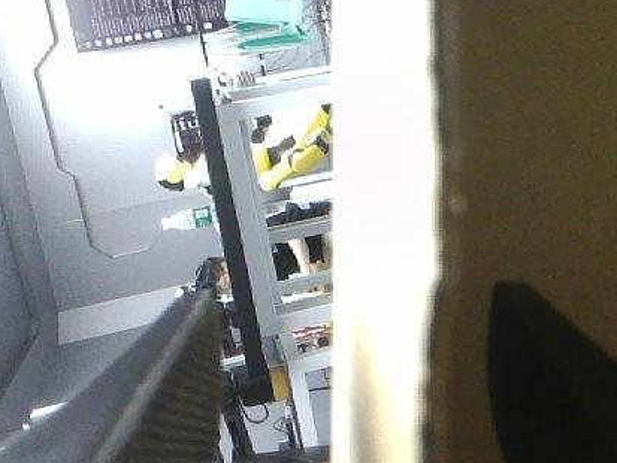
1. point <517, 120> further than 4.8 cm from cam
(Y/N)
Y
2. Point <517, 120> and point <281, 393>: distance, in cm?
Around 191.4 cm.
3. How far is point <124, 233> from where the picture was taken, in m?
I'd estimate 5.560 m.
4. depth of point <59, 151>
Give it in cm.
Somewhere near 531.7 cm.
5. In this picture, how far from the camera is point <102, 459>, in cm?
Around 7.6 cm.
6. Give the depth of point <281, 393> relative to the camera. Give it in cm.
198.1 cm.
